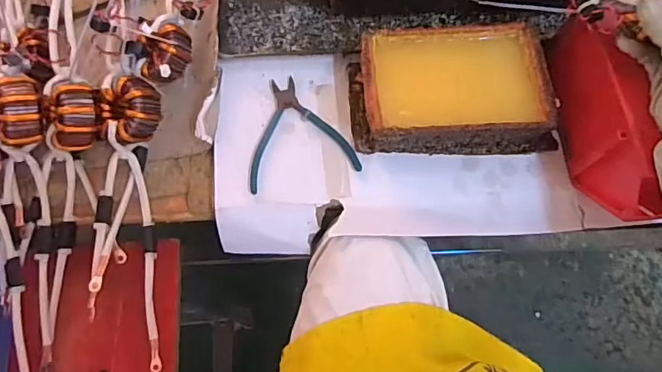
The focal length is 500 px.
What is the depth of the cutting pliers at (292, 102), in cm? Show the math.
Edge pixels: (271, 80), (360, 171)
Real span parallel to the image plane ≈ 15.2 cm
Span in the image = √((360 - 271)² + (171 - 80)²) = 127 px
Depth = focal length × real span / span in the image = 500 × 15.2 / 127 = 59.8 cm
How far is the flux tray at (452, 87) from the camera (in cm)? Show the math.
Edge pixels: (348, 98), (551, 86)
Real span parallel to the image plane ≈ 23.6 cm
Span in the image = √((551 - 348)² + (98 - 86)²) = 203 px
Depth = focal length × real span / span in the image = 500 × 23.6 / 203 = 58.1 cm
